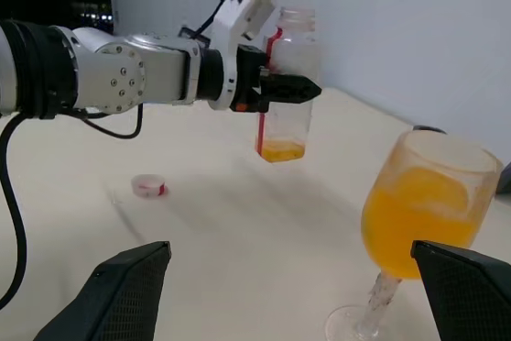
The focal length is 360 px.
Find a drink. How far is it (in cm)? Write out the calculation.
Position in the image: (421, 204)
Opposite edges: (367, 250), (465, 187)
Apparent size = √((465 - 367)² + (250 - 187)²) = 117 px
Real size ≈ 6.9 cm
Depth = focal length · real size / apparent size = 360 · 6.9 / 117 = 21.2 cm
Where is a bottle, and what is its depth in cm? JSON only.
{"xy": [293, 49], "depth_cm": 35.8}
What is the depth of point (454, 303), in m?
0.083
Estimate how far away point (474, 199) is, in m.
0.204
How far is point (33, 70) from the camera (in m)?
0.240
